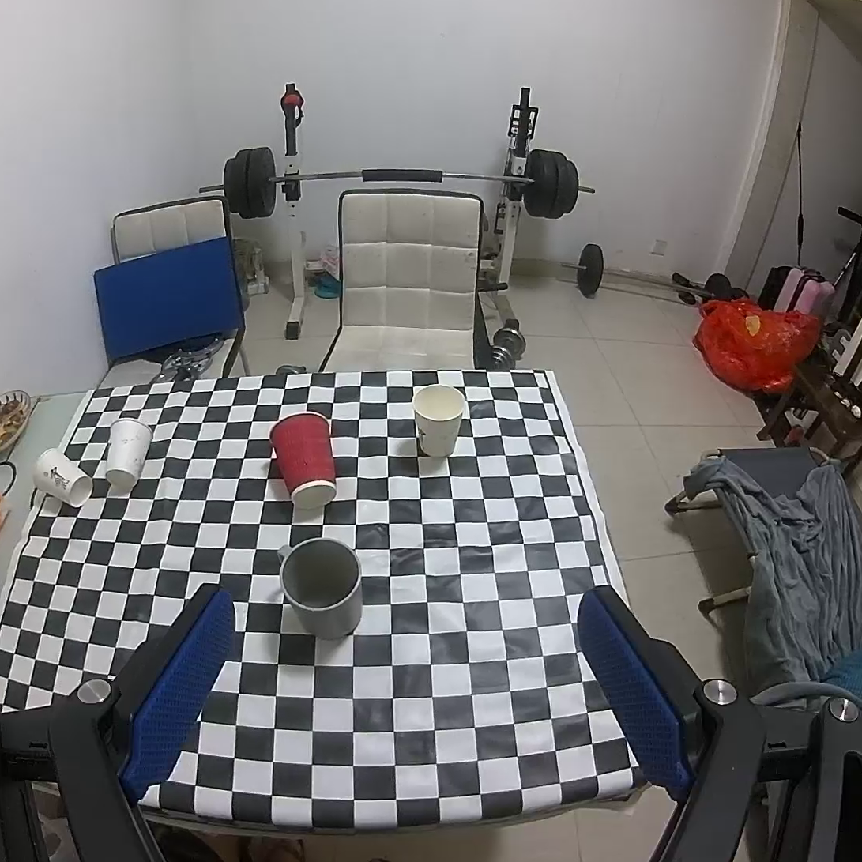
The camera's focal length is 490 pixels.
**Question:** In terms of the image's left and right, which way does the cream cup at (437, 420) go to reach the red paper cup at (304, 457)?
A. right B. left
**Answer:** B.

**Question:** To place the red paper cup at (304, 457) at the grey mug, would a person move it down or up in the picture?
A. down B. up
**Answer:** A.

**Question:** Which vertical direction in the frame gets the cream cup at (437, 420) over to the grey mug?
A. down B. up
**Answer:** A.

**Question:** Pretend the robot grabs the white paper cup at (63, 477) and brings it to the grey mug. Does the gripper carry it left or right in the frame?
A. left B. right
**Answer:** B.

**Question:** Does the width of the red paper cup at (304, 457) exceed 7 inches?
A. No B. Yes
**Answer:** A.

